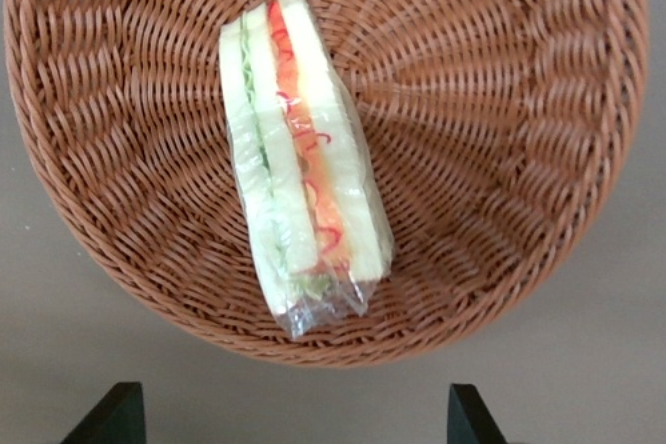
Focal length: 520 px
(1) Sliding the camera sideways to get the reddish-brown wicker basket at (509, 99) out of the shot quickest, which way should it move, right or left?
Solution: Left
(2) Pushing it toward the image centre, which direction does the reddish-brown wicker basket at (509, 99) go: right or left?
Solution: Left
